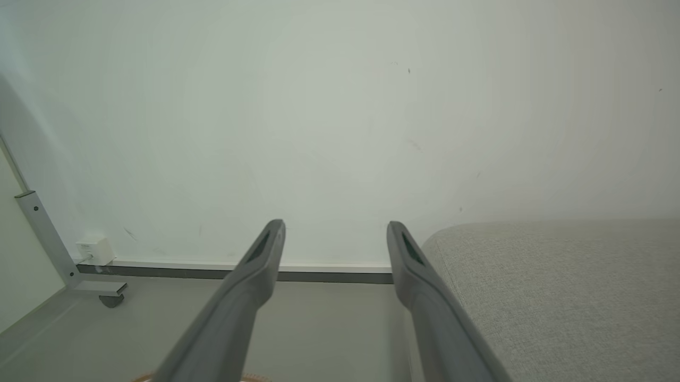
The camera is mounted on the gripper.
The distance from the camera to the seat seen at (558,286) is 282mm.
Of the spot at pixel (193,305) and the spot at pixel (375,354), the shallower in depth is the spot at pixel (375,354).
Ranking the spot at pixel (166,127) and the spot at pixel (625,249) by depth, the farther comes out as the spot at pixel (166,127).
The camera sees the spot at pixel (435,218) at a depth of 706mm.
